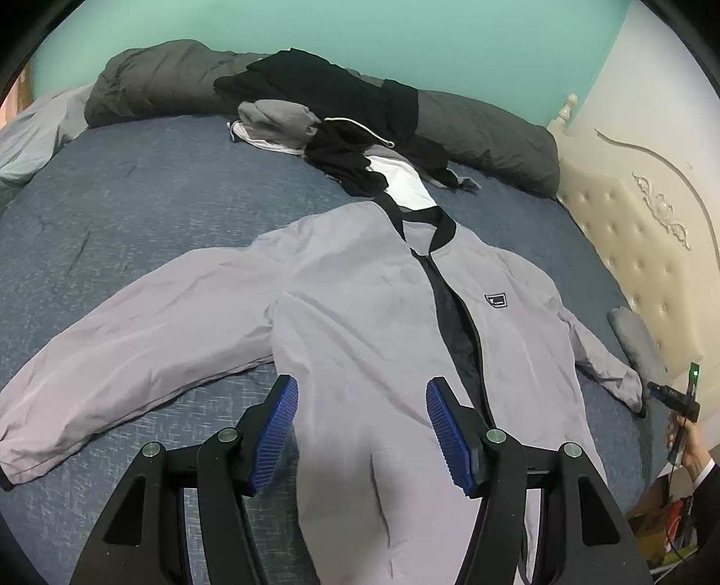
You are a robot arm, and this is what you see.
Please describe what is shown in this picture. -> A light grey zip-up jacket with a dark collar is spread out on a bed with a blue-grey cover, with other garments and a dark rolled bedding item behind it, a cream tufted headboard to the right, a hand holding a black device at the right edge, and two black gripper fingers with blue pads in the foreground.
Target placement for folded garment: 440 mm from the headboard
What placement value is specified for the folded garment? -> 440 mm from the headboard
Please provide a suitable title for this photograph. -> A Robotic Gripper Above Clothing on a Bed.
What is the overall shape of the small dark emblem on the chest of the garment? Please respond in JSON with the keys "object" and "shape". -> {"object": "chest emblem", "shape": "rectangular"}
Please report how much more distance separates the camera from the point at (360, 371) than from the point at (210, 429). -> 6.3 centimetres
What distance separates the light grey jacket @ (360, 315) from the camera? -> 32.9 centimetres
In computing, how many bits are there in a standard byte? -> Eight bits
